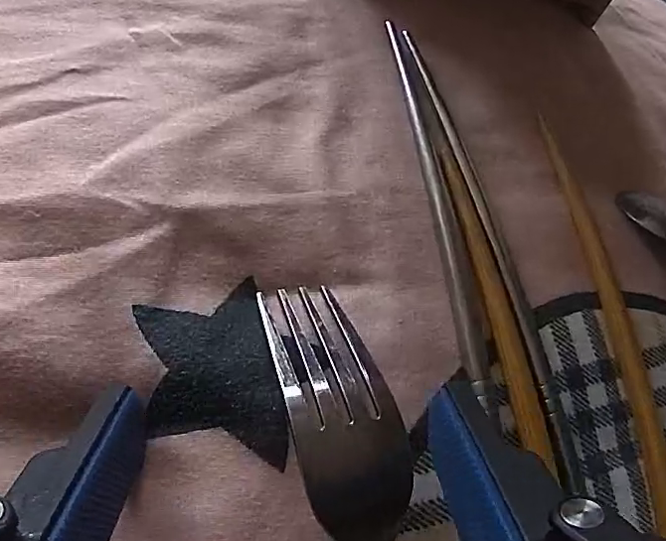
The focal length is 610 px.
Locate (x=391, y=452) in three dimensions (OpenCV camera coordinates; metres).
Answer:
(0.013, 0.038, 0.126)

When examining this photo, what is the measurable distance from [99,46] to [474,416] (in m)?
0.142

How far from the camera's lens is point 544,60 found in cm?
22.0

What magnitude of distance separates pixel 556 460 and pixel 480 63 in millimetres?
138

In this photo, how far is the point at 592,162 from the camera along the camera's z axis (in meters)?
0.198

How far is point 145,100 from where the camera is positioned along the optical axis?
0.512ft

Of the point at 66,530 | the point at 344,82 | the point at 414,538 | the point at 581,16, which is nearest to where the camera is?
the point at 66,530

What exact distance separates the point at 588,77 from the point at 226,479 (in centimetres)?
20.3

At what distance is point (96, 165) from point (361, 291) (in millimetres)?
72

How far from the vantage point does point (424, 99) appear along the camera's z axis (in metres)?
0.187

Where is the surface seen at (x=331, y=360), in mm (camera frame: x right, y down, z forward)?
(0, 20, 136)

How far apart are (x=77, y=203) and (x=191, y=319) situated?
3.9cm

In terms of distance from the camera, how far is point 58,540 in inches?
2.83

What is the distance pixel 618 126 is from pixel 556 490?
17.2 centimetres

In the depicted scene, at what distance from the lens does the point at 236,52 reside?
0.577 feet

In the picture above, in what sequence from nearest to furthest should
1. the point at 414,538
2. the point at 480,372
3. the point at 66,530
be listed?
the point at 66,530 < the point at 414,538 < the point at 480,372

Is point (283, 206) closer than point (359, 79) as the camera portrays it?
Yes

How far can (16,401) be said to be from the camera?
11.1 cm

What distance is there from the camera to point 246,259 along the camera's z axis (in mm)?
143

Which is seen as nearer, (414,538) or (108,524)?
(108,524)

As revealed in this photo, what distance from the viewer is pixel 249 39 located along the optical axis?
0.593 feet

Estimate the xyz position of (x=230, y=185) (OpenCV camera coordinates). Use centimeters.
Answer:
(-2.6, -2.1, 15.1)
